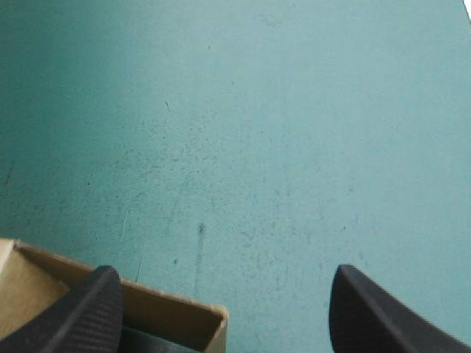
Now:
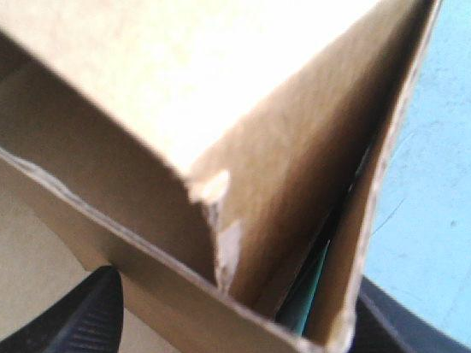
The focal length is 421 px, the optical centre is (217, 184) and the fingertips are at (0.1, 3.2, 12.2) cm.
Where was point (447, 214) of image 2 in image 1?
[169, 257]
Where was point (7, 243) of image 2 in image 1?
out of view
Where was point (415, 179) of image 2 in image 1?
[142, 243]
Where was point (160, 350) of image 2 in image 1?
out of view
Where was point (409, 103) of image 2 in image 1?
[118, 188]
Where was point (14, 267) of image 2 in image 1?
out of view
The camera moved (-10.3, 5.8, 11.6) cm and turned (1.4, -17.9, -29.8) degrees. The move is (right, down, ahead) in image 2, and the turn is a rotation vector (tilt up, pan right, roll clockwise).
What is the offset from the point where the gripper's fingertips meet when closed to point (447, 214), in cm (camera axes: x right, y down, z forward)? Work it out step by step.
Same point in image 1: (169, 257)
Lens distortion: small
Corrected for the turn = (169, 257) rotated by (-1.4, 17.9, 29.8) degrees = (263, 267)
Parallax in x = 263 - 447 = -184 px
Pixels from centre = 263 - 217 = 46 px
Depth = (focal length × move right - pixels from centre × move ahead) / parallax = (421 × (-10.3) - 46 × 11.6) / (-184) = (-4336.3 - 533.6) / (-184) = -4869.9 / (-184) = 26.5 cm
Right of the camera ≈ 14.3 cm
Down from the camera ≈ 1.9 cm
Offset = (right, down, depth) - fingertips = (14.3, 1.9, 26.5) - (0.1, 3.2, 12.2) = (14.2, -1.3, 14.3) cm
Is that point where the fingertips would close? no
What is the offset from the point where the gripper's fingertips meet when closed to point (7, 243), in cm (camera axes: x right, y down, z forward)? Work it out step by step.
Same point in image 1: out of view, so can't triangulate
Depth by eye ≈ 27.3 cm
Right of the camera = (x - centre x) × depth / focal length = (7 - 217) × 27.3 / 421 = -13.6 cm
Down from the camera = (y - centre y) × depth / focal length = (243 - 184) × 27.3 / 421 = 3.8 cm
Offset = (right, down, depth) - fingertips = (-13.6, 3.8, 27.3) - (0.1, 3.2, 12.2) = (-13.7, 0.6, 15.1) cm
Is that point where the fingertips would close? no
